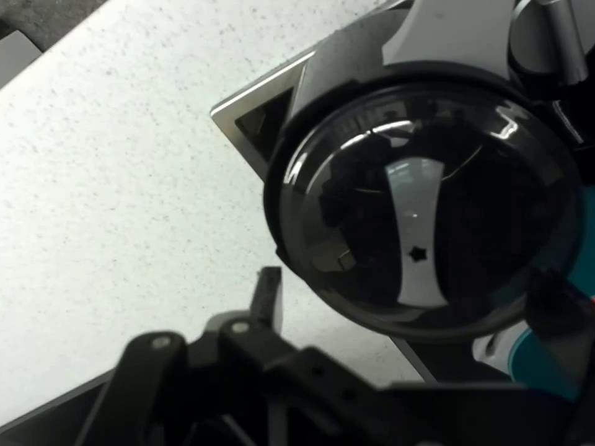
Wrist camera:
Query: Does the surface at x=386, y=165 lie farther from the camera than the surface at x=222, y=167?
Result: Nope
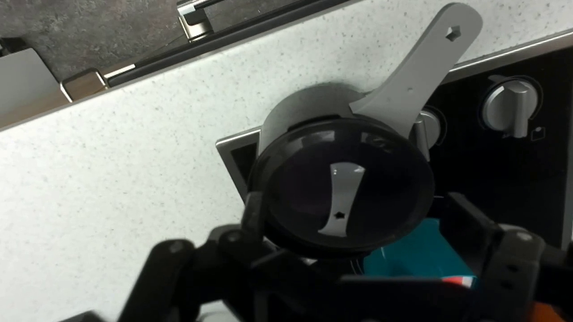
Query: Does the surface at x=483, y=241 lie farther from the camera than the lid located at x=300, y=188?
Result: Nope
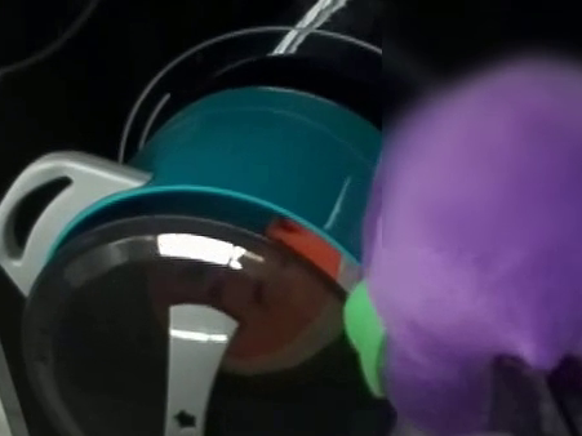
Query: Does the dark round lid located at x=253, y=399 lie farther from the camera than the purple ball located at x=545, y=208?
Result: Yep
